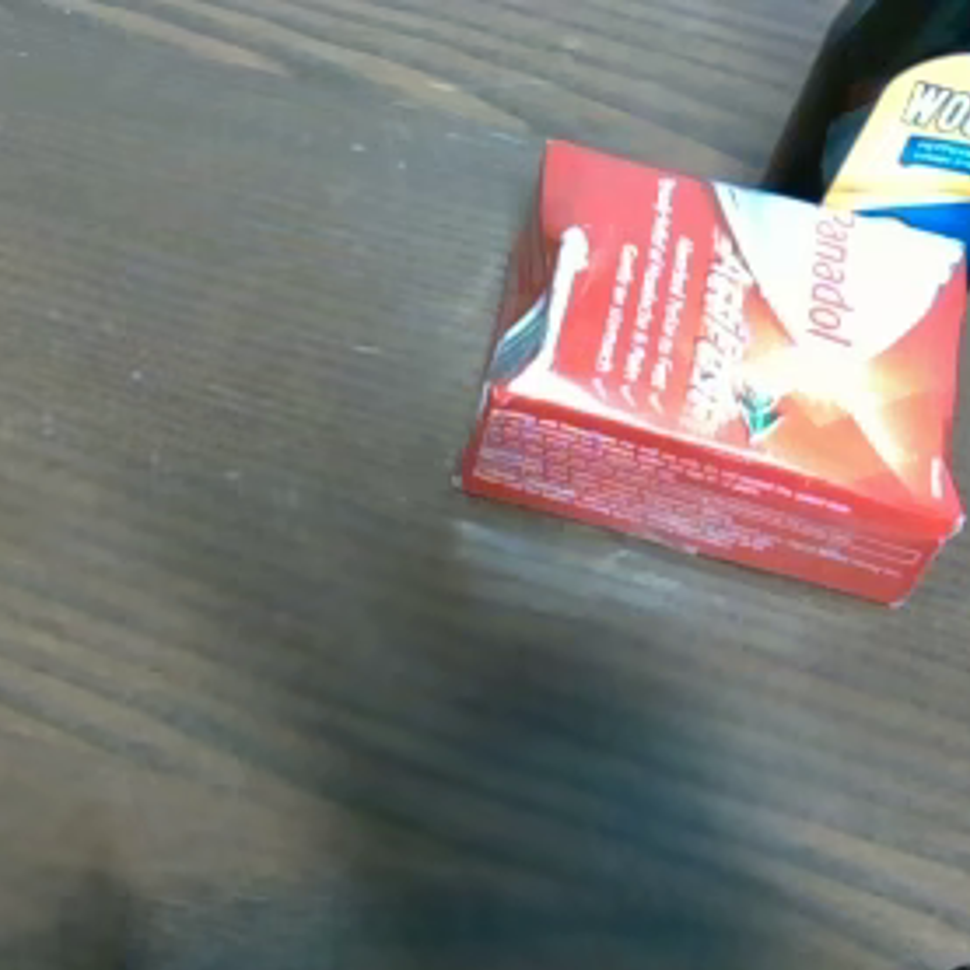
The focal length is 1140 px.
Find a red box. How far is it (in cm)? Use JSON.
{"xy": [719, 383], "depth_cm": 20.0}
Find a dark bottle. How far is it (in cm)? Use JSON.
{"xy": [961, 85], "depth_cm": 20.1}
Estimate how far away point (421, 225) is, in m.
0.258
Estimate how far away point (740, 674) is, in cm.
20.9
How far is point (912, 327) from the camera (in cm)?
20.9
